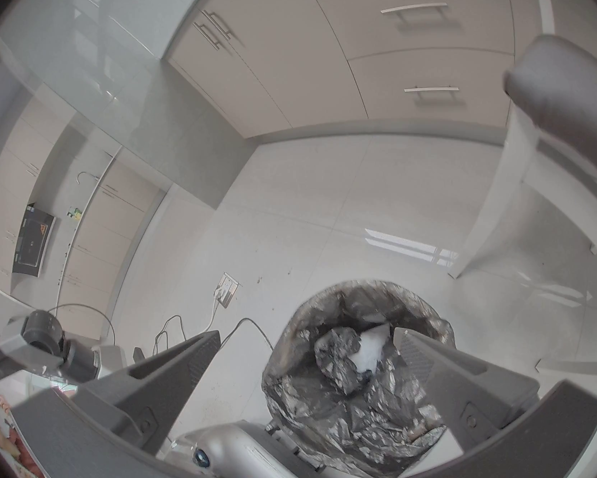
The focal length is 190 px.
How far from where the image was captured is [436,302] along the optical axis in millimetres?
363

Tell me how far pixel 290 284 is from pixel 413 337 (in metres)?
0.535

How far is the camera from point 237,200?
978 mm

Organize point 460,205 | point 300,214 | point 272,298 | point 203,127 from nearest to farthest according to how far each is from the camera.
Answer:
1. point 460,205
2. point 272,298
3. point 300,214
4. point 203,127

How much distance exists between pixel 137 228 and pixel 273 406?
2.495 metres

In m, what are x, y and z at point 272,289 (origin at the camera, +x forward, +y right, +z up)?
(0.621, -0.090, -0.171)

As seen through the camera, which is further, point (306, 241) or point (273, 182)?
point (273, 182)

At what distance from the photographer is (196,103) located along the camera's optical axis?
782 millimetres

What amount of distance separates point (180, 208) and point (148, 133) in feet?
2.916

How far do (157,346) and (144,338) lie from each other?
0.267 m

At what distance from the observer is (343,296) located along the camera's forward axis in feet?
0.832

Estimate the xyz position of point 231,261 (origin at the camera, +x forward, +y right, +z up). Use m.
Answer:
(0.793, -0.293, -0.100)

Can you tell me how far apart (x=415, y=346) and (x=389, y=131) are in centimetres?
80.2

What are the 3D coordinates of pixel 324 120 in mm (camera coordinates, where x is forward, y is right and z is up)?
(684, 104, 484)

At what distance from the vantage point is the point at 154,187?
185.0 cm

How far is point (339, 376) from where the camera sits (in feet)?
0.709

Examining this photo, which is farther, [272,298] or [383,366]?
[272,298]

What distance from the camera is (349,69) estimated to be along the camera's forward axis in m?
0.429

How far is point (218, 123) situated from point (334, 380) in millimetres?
1210

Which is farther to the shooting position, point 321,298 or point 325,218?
point 325,218

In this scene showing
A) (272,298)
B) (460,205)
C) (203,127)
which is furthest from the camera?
(203,127)

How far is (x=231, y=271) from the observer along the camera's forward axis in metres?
0.768

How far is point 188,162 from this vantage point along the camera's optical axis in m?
0.863
